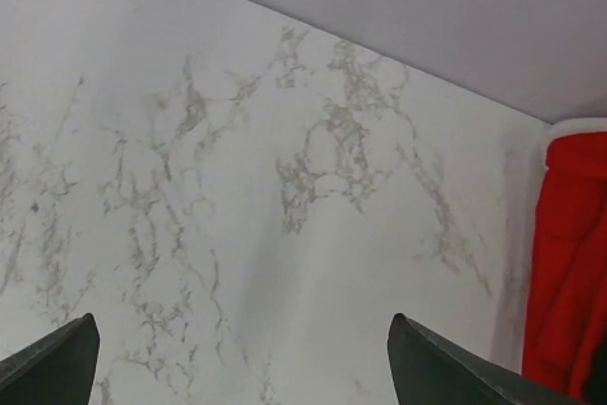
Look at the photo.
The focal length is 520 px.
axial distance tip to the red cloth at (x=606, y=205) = 131 millimetres
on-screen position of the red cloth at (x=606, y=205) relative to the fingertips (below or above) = Above
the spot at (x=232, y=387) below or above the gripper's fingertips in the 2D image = Below
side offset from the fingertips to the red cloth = Right by 207 millimetres
